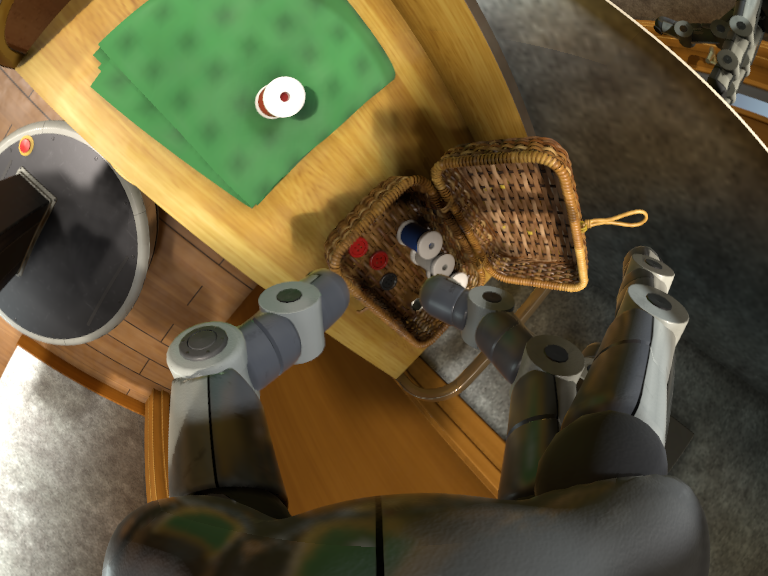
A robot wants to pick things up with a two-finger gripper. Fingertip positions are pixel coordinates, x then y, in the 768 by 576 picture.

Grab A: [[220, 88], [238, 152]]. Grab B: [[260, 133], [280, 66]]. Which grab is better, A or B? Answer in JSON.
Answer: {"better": "B", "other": "misses"}

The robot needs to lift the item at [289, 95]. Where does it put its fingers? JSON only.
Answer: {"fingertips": [[265, 70], [287, 130]]}

